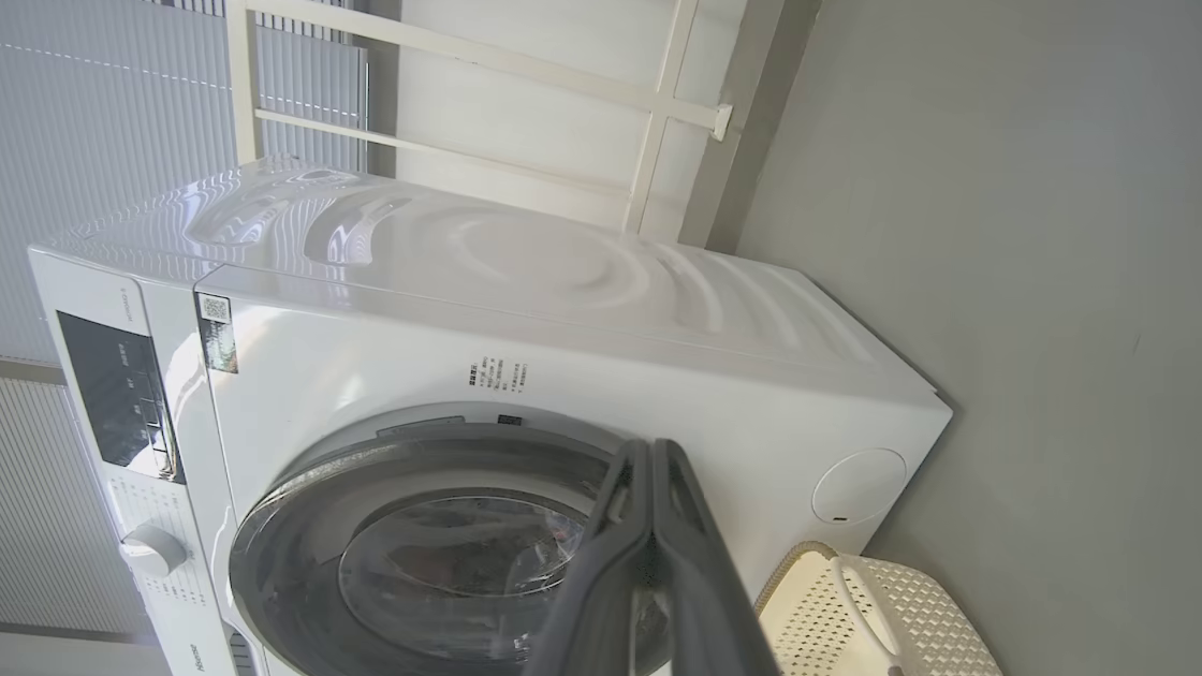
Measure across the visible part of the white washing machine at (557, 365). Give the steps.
Actual size ≈ 83.0 cm
Edge pixels: (121, 538), (796, 272)
Apparent size = √((796 - 121)² + (538 - 272)²) = 726 px
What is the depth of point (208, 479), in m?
0.450
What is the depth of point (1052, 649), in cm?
40.4
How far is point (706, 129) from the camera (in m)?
1.143
